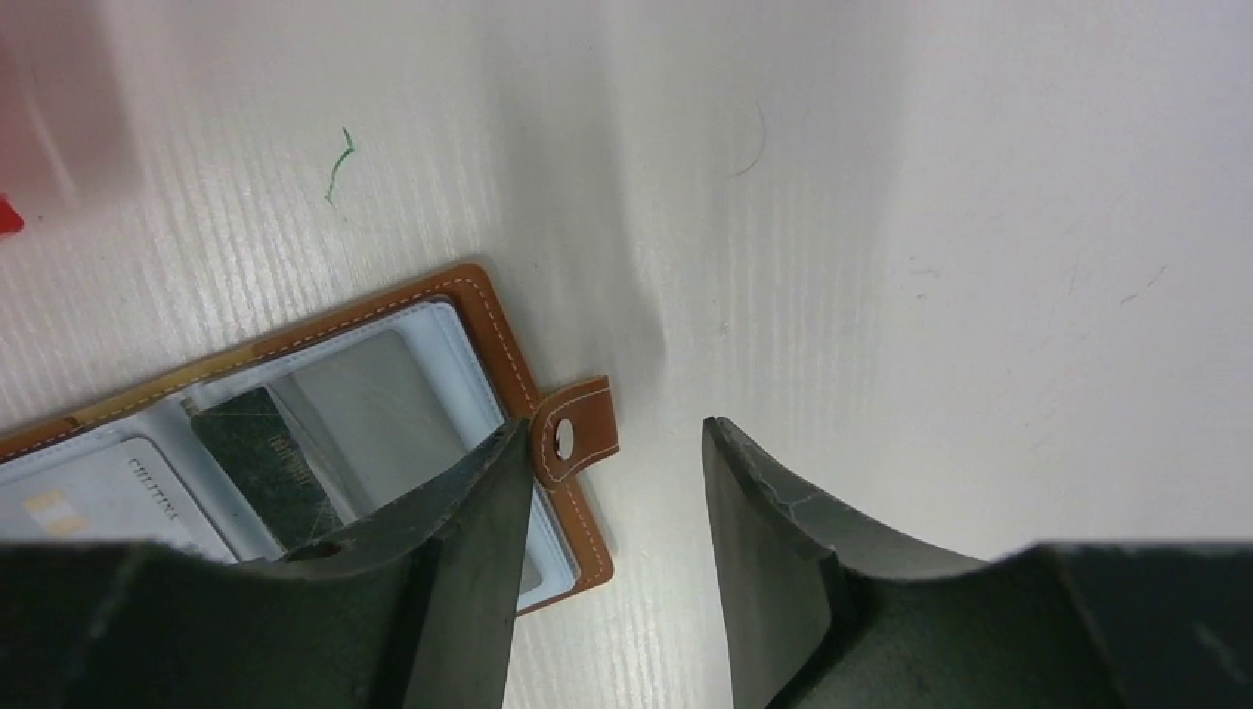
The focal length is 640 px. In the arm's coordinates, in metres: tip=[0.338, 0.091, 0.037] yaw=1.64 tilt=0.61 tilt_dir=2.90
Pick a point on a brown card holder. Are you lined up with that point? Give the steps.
Brown card holder: pixel (581, 405)
Spot straight below the gripper: (601, 399)
Gap right in the image ≈ -0.005 m
Gap up in the image ≈ 0.000 m
Image right, in the arm's axes = (cos(yaw), sin(yaw)) = (cos(1.64), sin(1.64)) = (-0.069, 0.998)
Image up, in the arm's axes = (-sin(yaw), cos(yaw)) = (-0.998, -0.069)
Move = gap right × image right + gap up × image up = -0.005 × (-0.069, 0.998) + 0.000 × (-0.998, -0.069) = (0.000, -0.005) m
Goal = tip + move = (0.338, 0.091) + (0.000, -0.005) = (0.338, 0.086) m
Distance to move = √(0.000² + (-0.005)²) = 0.005 m
Lined up (within 0.02 m)? 0.005 < 0.02, so yes
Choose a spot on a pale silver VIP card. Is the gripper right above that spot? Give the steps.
Pale silver VIP card: pixel (111, 495)
Spot straight below the gripper: (601, 399)
Gap right in the image ≈ -0.117 m
Gap up in the image ≈ -0.016 m
Image right, in the arm's axes = (cos(yaw), sin(yaw)) = (cos(1.64), sin(1.64)) = (-0.069, 0.998)
Image up, in the arm's axes = (-sin(yaw), cos(yaw)) = (-0.998, -0.069)
Move = gap right × image right + gap up × image up = -0.117 × (-0.069, 0.998) + (-0.016) × (-0.998, -0.069) = (0.024, -0.116) m
Goal = tip + move = (0.338, 0.091) + (0.024, -0.116) = (0.362, -0.025) m
Distance to move = √(0.024² + (-0.116)²) = 0.118 m
Lined up (within 0.02 m)? 0.118 ≥ 0.02, so no
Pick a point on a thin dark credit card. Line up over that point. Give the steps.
Thin dark credit card: pixel (241, 427)
Spot straight below the gripper: (601, 399)
Gap right in the image ≈ -0.086 m
Gap up in the image ≈ -0.001 m
Image right, in the arm's axes = (cos(yaw), sin(yaw)) = (cos(1.64), sin(1.64)) = (-0.069, 0.998)
Image up, in the arm's axes = (-sin(yaw), cos(yaw)) = (-0.998, -0.069)
Move = gap right × image right + gap up × image up = -0.086 × (-0.069, 0.998) + (-0.001) × (-0.998, -0.069) = (0.007, -0.086) m
Goal = tip + move = (0.338, 0.091) + (0.007, -0.086) = (0.345, 0.005) m
Distance to move = √(0.007² + (-0.086)²) = 0.086 m
Lined up already (within 0.02 m)? 0.086 ≥ 0.02, so no
